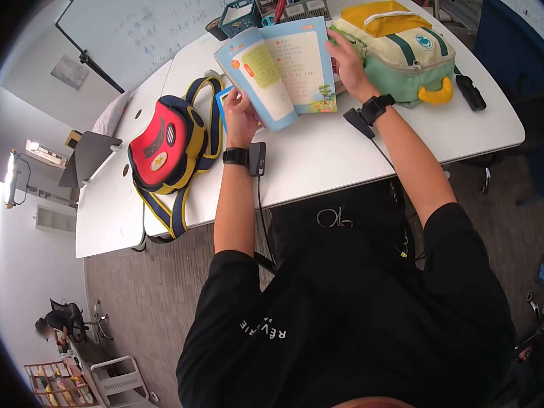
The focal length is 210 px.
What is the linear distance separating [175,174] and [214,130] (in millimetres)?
173

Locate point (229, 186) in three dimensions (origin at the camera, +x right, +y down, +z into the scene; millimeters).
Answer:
(-86, -35, 414)

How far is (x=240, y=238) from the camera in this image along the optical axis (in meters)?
0.395

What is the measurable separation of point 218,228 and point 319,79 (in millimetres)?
364

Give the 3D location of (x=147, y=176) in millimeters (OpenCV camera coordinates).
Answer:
(-344, -74, 497)

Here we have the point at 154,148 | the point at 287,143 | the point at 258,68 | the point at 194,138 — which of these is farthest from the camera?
the point at 154,148

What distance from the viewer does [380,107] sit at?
0.296 meters

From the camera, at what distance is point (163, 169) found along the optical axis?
48.5 cm

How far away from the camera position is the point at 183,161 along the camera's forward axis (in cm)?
47.9

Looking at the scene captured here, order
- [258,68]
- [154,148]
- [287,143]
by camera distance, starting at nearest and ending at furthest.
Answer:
[258,68], [287,143], [154,148]

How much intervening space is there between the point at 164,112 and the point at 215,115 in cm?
16.1

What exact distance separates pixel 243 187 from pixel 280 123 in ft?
0.496

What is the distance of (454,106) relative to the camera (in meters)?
0.277

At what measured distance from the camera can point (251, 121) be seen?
1.394ft

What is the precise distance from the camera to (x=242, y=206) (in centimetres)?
41.0

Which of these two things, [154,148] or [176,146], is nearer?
[176,146]

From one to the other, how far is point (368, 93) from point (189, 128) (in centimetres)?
41.5

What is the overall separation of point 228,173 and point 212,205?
0.118 m

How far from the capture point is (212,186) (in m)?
0.508

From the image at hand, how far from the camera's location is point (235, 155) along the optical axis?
41.5cm

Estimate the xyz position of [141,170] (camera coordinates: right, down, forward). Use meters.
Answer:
(-0.384, -0.097, 0.516)

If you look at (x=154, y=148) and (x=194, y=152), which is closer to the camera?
(x=194, y=152)

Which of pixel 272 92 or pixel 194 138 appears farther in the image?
pixel 194 138
